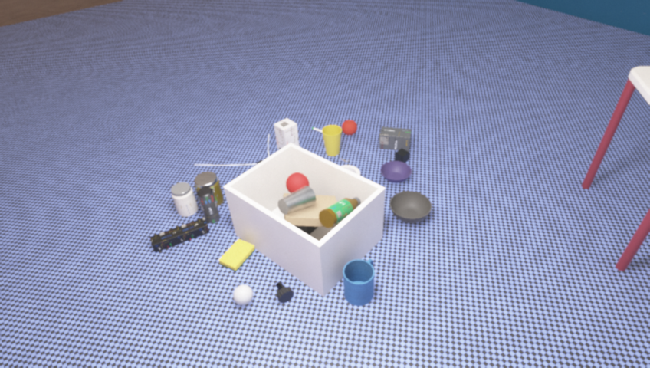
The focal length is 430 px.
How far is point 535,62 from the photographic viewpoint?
93.67 inches

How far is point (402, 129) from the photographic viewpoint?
179.1 centimetres

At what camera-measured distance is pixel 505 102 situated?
6.767 ft

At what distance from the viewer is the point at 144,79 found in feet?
8.08

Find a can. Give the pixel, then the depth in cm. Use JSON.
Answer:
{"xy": [208, 205], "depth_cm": 145.7}

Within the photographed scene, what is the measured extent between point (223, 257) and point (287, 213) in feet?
0.92

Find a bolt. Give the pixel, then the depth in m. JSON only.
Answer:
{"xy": [283, 293], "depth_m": 1.217}

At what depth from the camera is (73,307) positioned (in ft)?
4.17

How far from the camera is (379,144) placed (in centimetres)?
180.1

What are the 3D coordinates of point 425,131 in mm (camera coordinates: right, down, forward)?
(450, -235, 1902)

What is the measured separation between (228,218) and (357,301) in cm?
58.7

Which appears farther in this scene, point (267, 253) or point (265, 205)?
point (265, 205)

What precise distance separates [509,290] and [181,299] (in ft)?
3.18

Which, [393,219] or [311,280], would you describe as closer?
[311,280]

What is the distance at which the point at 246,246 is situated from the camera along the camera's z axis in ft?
4.57

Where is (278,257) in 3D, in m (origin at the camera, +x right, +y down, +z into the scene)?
(-0.144, 0.228, 1.324)

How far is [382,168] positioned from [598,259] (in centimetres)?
76.7

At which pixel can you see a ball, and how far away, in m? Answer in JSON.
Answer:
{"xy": [243, 294], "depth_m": 1.214}

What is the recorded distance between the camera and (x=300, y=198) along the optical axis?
126.8cm

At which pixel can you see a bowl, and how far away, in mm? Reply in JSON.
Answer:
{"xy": [395, 171], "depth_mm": 1683}
